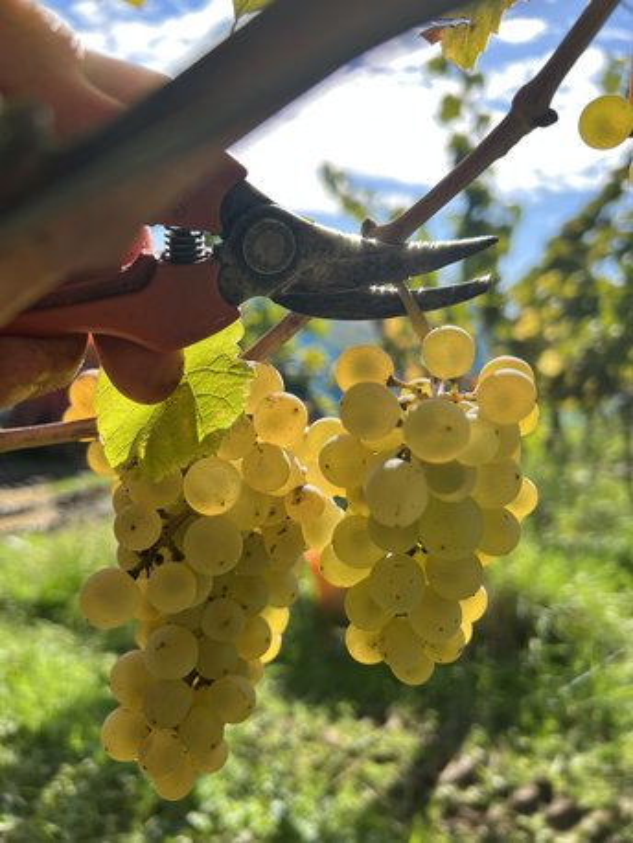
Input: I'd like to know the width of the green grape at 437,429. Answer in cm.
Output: Approximately 1.7 cm.
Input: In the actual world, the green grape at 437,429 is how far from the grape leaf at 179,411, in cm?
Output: Approximately 7.4 cm.
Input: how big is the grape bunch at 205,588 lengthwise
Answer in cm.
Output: Approximately 12.5 cm.
